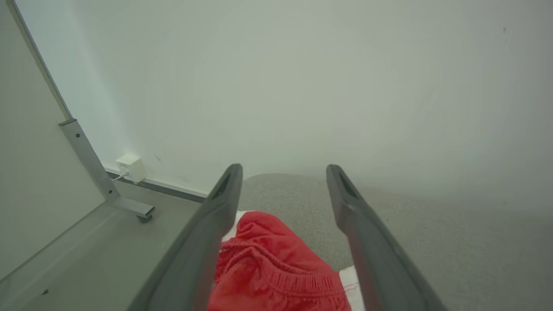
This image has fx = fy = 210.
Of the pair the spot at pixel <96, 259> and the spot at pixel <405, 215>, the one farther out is the spot at pixel <96, 259>.
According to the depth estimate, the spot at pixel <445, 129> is 402 mm from the camera.
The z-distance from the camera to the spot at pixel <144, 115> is 687 mm.
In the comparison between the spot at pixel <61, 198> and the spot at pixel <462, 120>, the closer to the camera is the spot at pixel <462, 120>.
